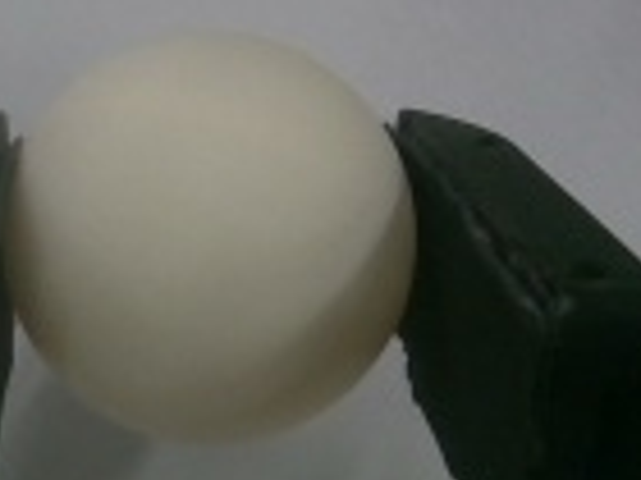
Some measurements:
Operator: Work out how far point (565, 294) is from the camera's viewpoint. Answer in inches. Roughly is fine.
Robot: Roughly 3 in
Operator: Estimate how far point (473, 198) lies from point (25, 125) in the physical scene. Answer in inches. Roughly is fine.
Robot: Roughly 3 in
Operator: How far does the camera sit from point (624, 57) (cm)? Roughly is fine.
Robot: Roughly 19 cm
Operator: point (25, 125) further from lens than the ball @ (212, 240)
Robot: Yes
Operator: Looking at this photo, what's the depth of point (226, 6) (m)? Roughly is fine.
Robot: Roughly 0.17 m
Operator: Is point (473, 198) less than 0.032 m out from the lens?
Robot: No
